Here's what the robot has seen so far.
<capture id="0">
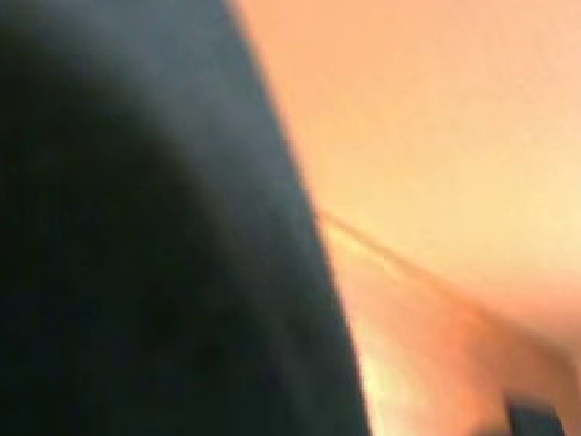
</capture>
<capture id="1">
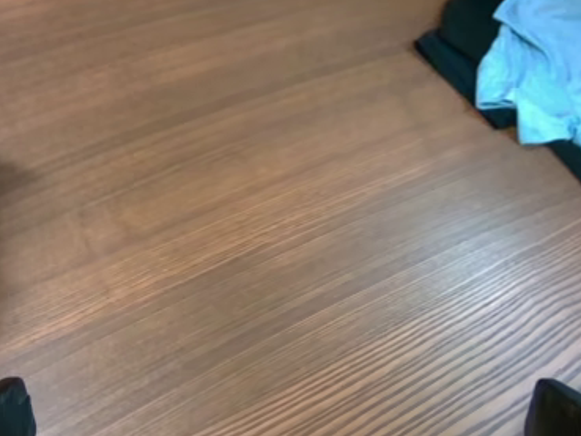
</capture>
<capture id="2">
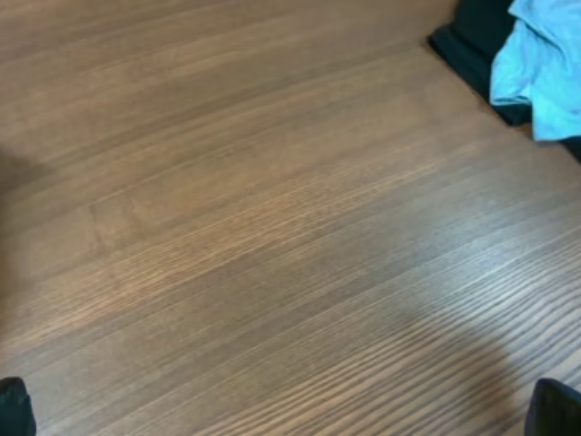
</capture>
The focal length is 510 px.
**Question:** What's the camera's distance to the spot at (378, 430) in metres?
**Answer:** ~0.432 metres

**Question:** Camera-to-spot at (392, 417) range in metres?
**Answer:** ~0.438 metres

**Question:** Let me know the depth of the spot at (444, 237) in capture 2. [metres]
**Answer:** ~0.515 metres

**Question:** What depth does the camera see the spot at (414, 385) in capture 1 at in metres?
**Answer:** ~0.457 metres

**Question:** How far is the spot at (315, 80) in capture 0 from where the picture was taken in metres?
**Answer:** ~0.394 metres

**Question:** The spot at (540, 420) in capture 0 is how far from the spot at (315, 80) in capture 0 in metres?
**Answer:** ~0.692 metres

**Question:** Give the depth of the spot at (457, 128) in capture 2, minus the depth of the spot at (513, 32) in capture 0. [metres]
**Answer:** 0.233 metres

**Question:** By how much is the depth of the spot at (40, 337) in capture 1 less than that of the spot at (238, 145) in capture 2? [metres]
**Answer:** 0.101 metres

